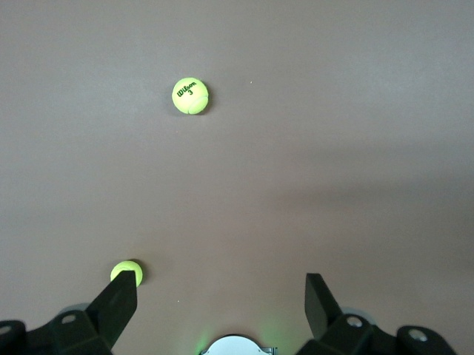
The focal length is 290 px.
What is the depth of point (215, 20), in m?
0.557
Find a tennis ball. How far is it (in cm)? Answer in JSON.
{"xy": [189, 96], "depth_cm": 52.9}
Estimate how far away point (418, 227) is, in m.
0.641
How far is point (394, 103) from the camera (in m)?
0.586
